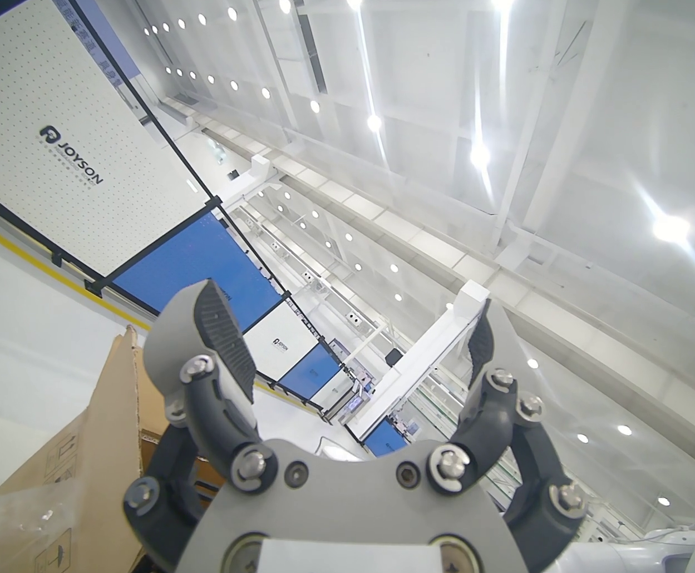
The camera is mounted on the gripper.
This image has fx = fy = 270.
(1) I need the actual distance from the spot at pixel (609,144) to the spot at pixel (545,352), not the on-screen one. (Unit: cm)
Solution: ~583.3 centimeters
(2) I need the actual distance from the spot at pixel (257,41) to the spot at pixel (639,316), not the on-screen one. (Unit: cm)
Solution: ~1541.6 centimeters
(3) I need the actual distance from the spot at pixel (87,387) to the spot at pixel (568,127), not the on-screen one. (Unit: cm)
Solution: ~843.6 centimeters
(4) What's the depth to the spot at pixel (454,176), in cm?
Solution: ~831.2 centimeters
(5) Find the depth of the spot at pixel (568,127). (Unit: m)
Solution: ~5.397 meters
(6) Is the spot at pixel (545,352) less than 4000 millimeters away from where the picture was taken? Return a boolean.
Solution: False
